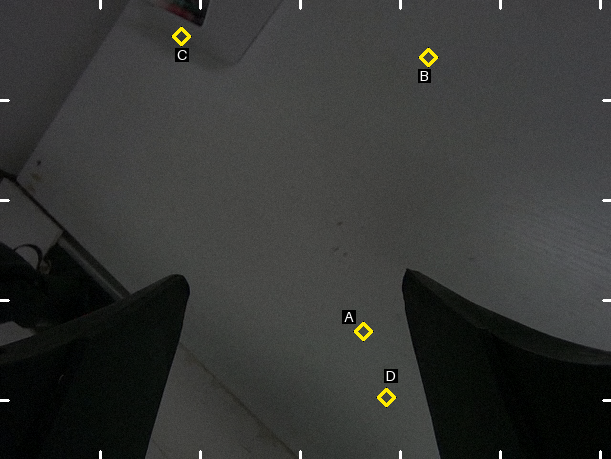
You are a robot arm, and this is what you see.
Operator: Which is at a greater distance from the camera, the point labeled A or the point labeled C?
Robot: the point labeled C
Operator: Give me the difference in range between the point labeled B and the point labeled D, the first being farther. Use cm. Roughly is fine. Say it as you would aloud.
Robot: six centimetres
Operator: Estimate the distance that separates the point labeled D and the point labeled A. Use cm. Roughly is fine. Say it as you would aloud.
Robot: six centimetres
